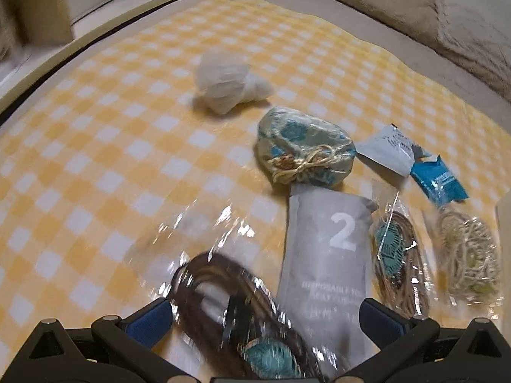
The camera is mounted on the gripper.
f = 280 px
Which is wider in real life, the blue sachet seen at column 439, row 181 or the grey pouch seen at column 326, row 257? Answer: The grey pouch.
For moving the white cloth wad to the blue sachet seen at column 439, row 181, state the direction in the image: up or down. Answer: Down.
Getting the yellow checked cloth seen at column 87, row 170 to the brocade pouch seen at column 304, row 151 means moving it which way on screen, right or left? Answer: Right.
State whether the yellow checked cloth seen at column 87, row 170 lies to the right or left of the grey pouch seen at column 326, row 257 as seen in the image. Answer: Left.
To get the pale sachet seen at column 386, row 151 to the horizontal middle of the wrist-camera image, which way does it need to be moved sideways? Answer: Left.
